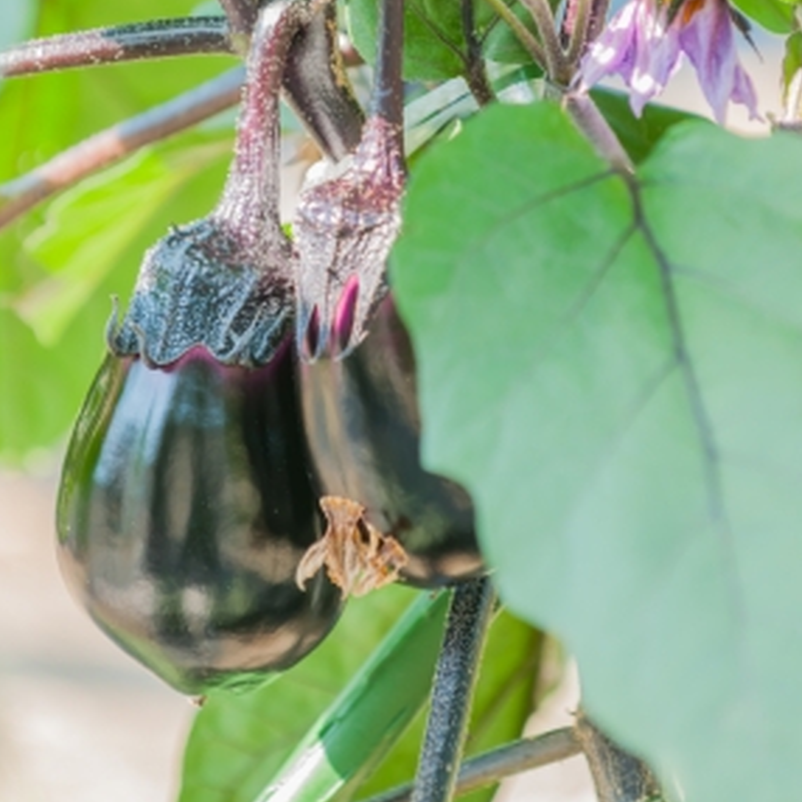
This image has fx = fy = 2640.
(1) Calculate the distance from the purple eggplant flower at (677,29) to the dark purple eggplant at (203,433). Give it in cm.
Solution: 12.6 cm.
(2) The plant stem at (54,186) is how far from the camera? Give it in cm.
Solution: 65.6 cm.
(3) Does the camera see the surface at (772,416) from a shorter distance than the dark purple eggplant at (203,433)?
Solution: Yes.
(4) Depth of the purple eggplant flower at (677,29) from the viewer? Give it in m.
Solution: 0.524 m.
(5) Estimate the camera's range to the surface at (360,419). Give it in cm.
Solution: 51.1 cm.
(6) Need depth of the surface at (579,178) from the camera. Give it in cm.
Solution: 47.0 cm.
